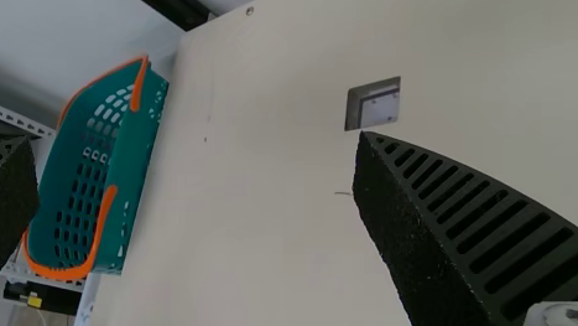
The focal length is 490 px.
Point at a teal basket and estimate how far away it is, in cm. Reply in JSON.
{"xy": [78, 234], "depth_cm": 92.2}
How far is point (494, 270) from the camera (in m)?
0.065
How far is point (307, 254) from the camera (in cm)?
49.4
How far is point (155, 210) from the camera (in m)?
0.716
